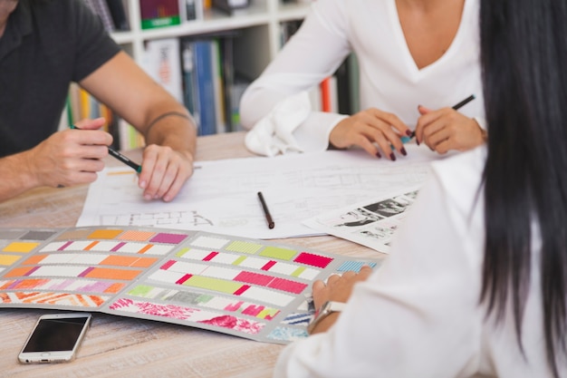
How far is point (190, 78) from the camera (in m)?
2.650
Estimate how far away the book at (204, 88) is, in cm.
267.4
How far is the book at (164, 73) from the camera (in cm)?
258.6
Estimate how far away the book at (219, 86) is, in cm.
269.7
